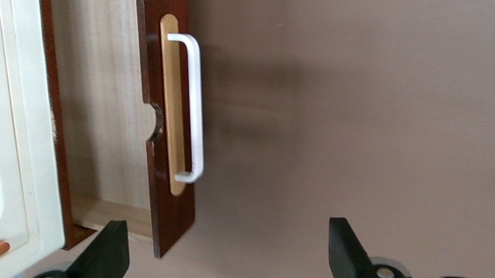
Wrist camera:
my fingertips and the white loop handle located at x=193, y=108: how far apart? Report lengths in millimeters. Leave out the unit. 218
